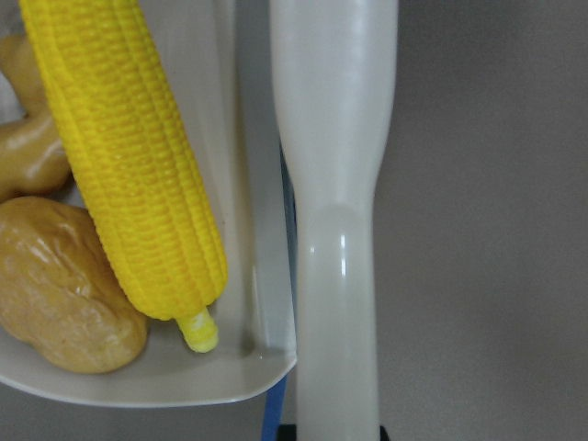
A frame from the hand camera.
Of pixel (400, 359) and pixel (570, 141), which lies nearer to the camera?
pixel (570, 141)
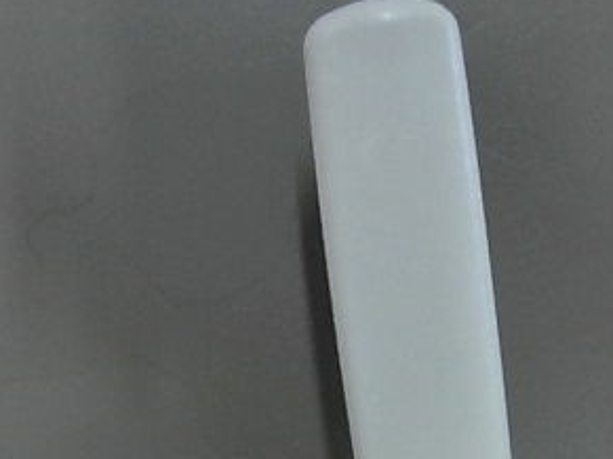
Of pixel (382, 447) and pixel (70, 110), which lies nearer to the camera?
pixel (382, 447)
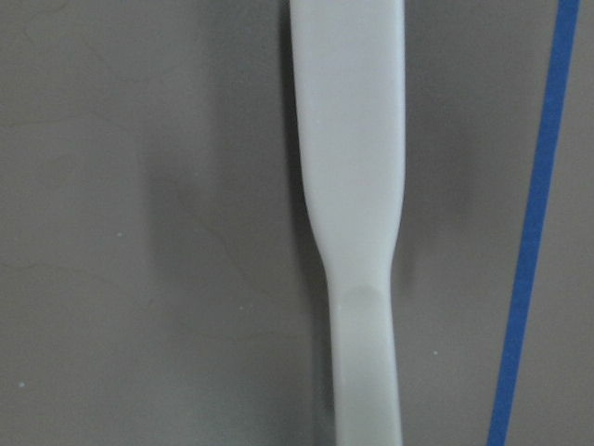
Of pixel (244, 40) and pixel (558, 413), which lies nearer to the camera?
pixel (244, 40)
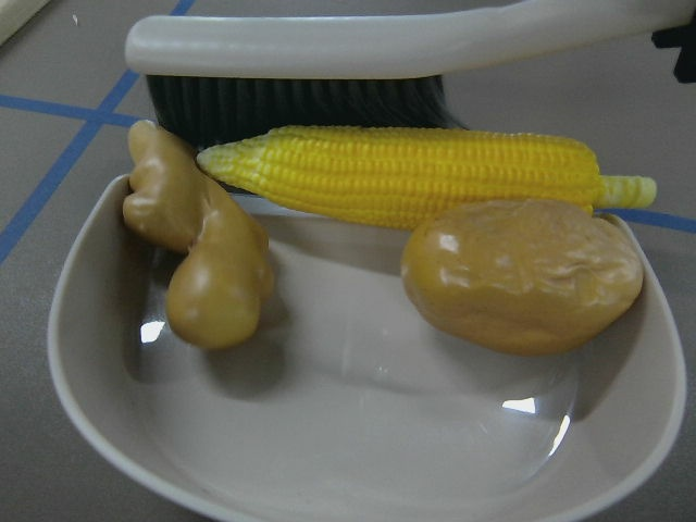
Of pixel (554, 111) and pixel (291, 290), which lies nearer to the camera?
pixel (291, 290)
